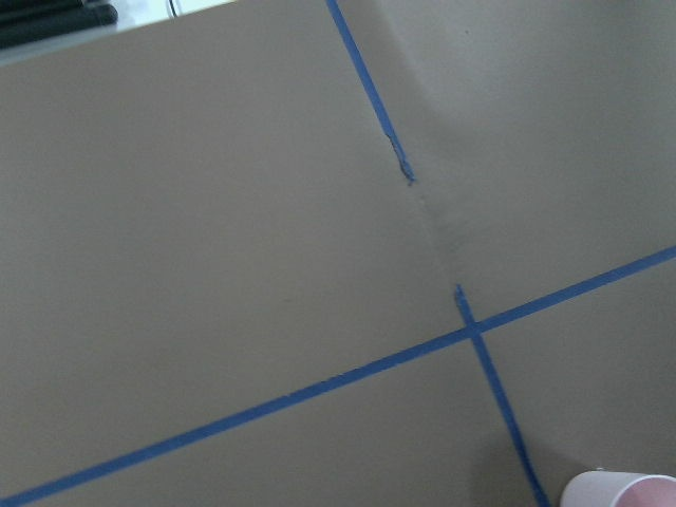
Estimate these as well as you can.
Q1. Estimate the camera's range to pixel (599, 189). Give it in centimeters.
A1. around 46.9 centimeters

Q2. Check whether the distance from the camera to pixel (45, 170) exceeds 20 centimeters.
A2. yes

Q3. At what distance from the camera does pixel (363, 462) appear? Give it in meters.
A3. around 0.398 meters

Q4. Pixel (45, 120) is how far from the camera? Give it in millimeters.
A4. around 461 millimeters

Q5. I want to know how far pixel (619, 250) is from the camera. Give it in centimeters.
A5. around 45.4 centimeters

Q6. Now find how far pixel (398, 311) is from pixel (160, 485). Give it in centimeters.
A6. around 23.8 centimeters

